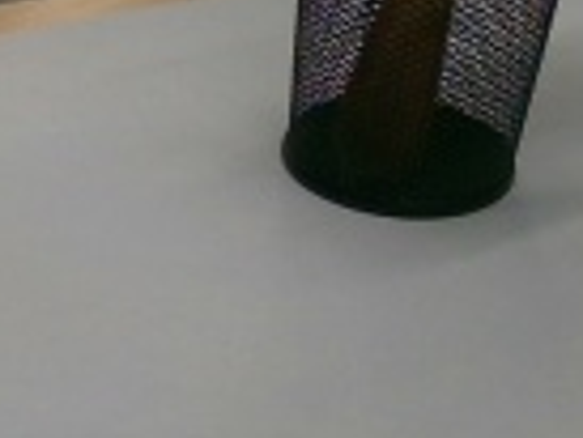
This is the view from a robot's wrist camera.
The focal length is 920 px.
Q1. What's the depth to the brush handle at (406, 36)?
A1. I'd say 289 millimeters.

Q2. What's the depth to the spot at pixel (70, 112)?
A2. I'd say 365 millimeters.

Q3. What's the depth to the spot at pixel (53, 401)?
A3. I'd say 225 millimeters.

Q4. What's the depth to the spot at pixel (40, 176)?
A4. I'd say 320 millimeters.

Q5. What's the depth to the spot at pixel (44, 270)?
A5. I'd say 274 millimeters.

